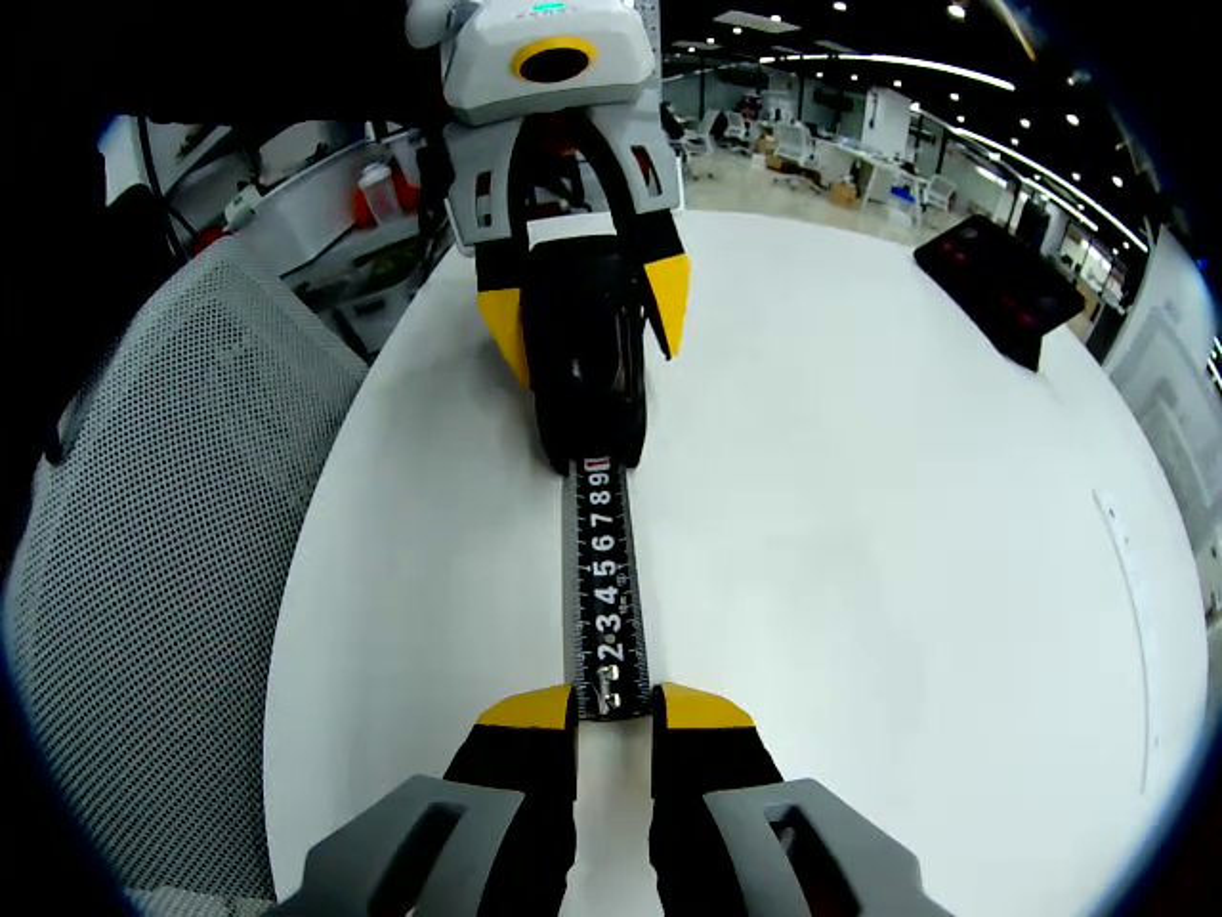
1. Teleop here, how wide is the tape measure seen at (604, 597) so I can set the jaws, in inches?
0.9
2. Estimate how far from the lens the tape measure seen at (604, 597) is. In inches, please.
5.3
